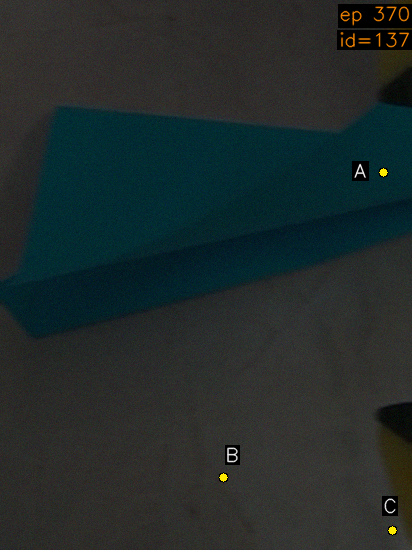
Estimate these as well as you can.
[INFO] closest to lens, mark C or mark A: mark C
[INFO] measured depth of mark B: 14.6 cm
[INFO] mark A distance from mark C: 10.7 cm
